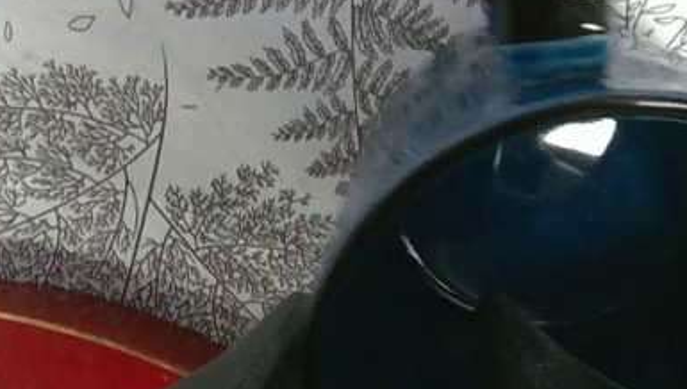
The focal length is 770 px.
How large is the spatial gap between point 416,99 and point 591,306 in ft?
0.215

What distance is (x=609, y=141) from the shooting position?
0.543 ft

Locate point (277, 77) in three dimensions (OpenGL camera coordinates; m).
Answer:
(-0.015, 0.028, -0.185)

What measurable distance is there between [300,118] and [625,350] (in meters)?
0.093

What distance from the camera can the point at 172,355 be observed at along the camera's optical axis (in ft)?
0.636

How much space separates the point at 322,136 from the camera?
0.622 ft

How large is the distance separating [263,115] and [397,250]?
0.047 meters

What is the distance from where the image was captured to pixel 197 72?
18.7 centimetres

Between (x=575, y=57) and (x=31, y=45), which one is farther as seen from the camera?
(x=31, y=45)

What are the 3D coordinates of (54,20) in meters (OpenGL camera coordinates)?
(-0.067, 0.041, -0.186)

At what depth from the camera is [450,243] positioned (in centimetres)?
17.7

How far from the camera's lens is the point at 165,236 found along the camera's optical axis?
20.5 centimetres

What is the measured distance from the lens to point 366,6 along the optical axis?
6.95 inches

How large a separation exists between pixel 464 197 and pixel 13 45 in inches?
4.44

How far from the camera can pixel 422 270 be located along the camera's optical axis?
0.179 m

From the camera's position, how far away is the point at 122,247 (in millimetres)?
208

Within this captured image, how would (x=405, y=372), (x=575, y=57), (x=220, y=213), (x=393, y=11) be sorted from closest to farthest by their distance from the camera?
(x=575, y=57) < (x=405, y=372) < (x=393, y=11) < (x=220, y=213)

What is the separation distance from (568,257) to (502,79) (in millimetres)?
75

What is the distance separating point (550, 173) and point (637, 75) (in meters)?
0.067

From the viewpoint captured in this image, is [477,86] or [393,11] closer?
[477,86]

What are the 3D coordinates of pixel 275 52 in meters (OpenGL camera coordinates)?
(-0.015, 0.033, -0.183)

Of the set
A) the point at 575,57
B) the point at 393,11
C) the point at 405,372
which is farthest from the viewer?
the point at 393,11

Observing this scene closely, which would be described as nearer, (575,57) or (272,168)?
(575,57)
